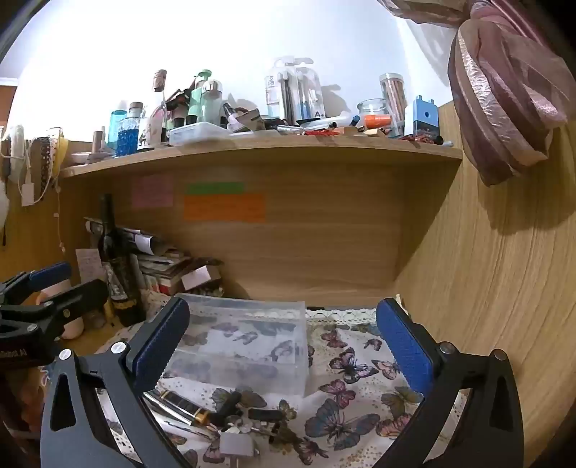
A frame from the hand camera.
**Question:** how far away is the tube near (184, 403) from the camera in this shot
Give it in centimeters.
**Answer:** approximately 22.4 cm

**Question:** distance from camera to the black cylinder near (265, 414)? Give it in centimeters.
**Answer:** approximately 23.1 cm

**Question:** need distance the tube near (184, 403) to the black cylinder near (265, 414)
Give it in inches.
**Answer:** approximately 4.5 in

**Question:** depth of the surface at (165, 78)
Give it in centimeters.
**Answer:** approximately 28.9 cm

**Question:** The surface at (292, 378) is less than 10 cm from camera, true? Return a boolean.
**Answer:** false

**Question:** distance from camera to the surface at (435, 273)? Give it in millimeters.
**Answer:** approximately 312 mm

